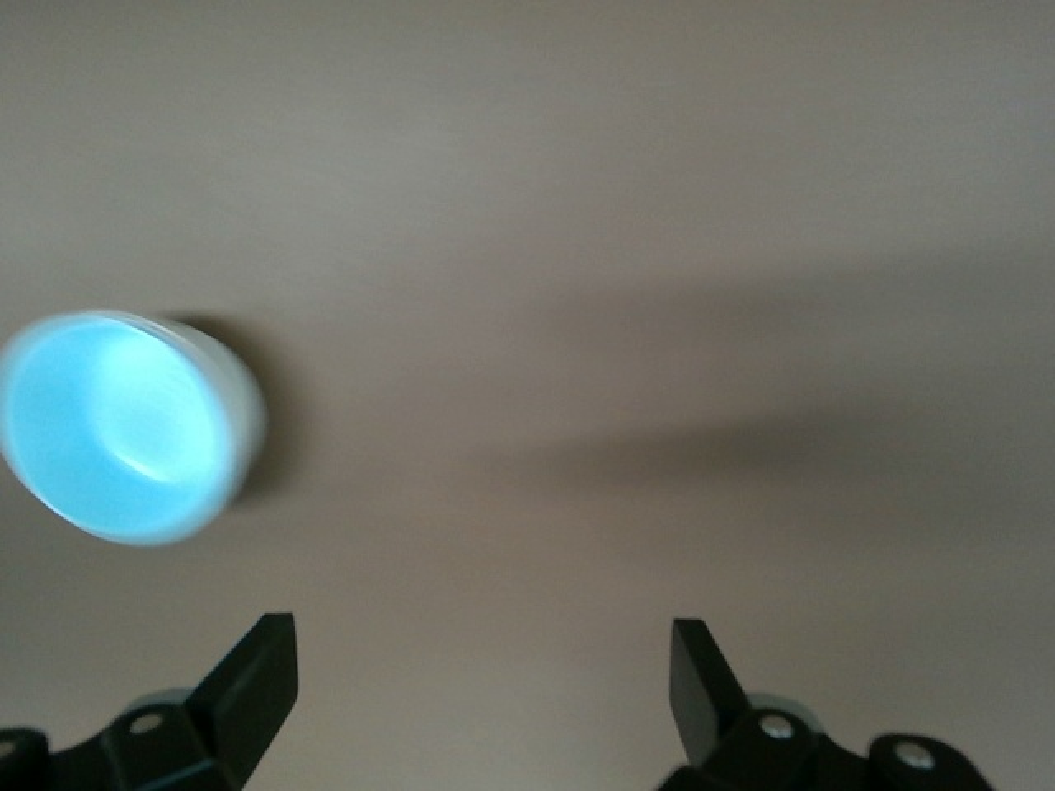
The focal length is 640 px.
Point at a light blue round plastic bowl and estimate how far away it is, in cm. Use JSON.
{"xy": [134, 416], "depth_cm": 35.8}
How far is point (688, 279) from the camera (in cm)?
33.5
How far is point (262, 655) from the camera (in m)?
0.131
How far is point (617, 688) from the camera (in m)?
0.398
